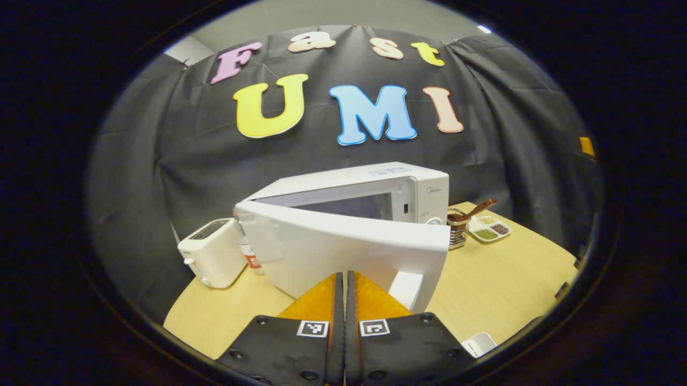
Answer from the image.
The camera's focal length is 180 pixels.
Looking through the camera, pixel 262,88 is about 550 millimetres away.
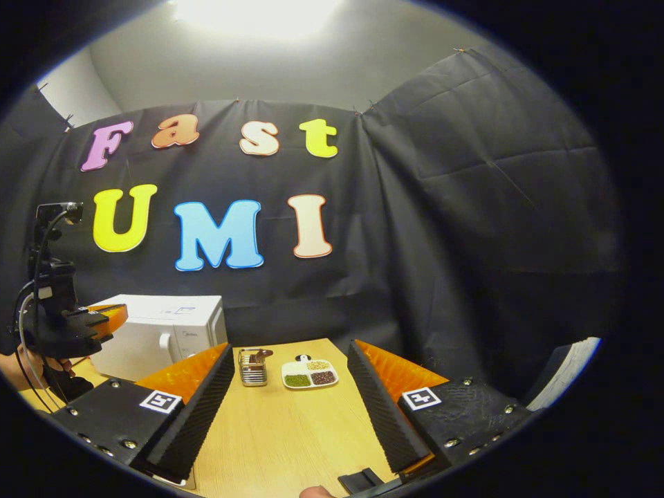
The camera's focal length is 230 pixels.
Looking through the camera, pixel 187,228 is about 715 millimetres away.
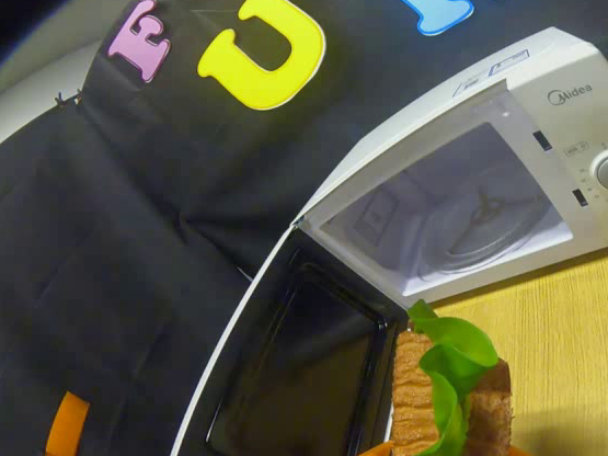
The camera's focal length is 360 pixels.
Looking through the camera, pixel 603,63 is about 163 millimetres away.
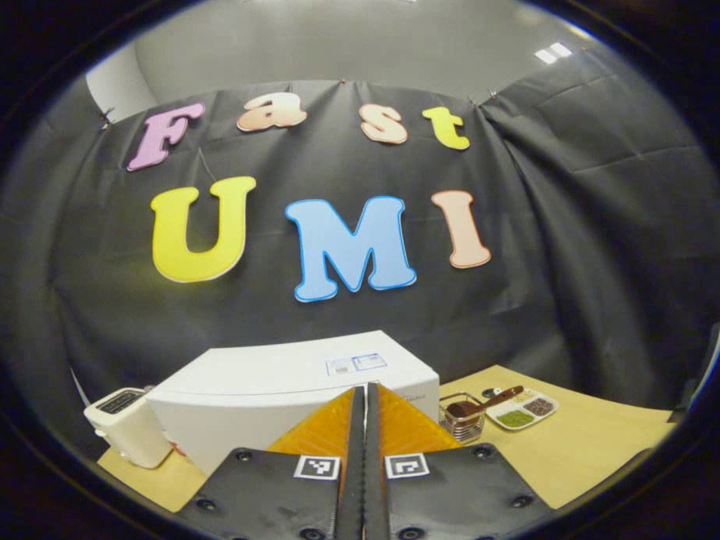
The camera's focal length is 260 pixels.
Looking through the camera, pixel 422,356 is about 700 millimetres away.
